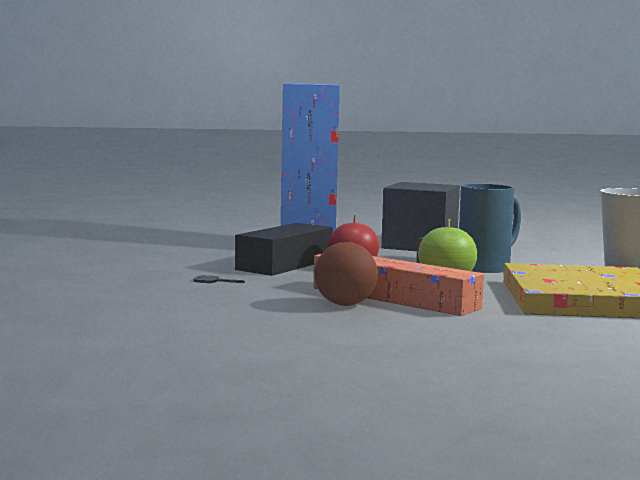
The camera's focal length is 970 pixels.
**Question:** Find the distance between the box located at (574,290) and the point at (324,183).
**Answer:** ~40.8 cm.

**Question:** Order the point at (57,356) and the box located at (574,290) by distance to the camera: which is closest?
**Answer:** The point at (57,356).

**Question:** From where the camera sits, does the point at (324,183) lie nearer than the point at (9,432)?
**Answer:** No.

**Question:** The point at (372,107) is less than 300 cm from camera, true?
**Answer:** No.

